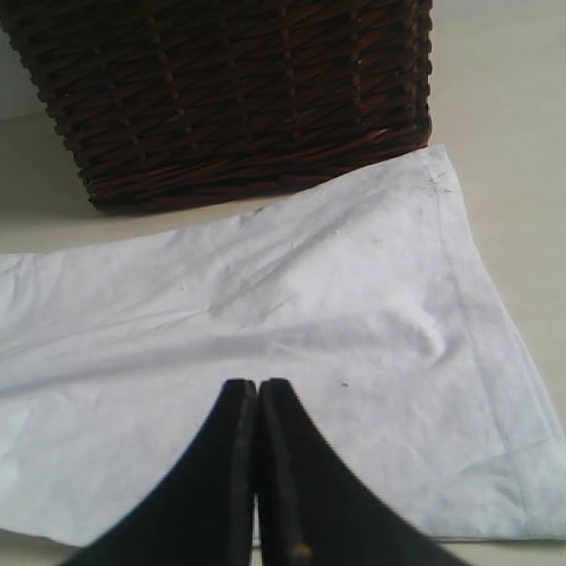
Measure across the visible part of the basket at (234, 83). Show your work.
Physical size: about 27.9 cm
Edge pixels: (46, 106), (428, 106)
Size in the image = 428 - 46 = 382 px
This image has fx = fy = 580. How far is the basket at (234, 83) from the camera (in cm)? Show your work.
Distance from the camera = focal length * physical size / size in the image = 580 * 27.9 / 382 = 42.4 cm
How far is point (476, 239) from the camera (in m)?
0.371
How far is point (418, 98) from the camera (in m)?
0.419
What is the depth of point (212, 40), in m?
0.383
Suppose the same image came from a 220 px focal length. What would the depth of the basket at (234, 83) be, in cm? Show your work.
Distance from the camera = focal length * physical size / size in the image = 220 * 27.9 / 382 = 16.1 cm
